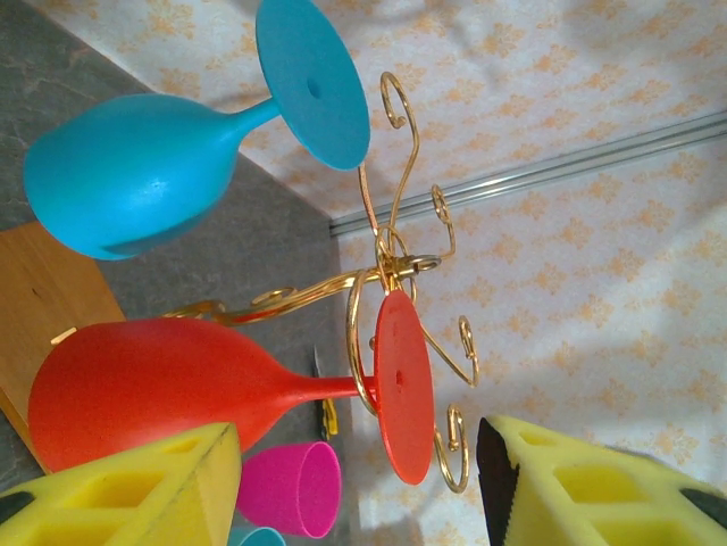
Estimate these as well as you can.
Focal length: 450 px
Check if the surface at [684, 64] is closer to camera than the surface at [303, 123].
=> no
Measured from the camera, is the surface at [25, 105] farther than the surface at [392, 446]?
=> yes
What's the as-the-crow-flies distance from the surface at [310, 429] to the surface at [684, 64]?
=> about 763 millimeters
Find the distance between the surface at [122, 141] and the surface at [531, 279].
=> about 743 millimeters
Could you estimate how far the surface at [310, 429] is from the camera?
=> about 733 millimeters
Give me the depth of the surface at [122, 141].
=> about 208 millimeters
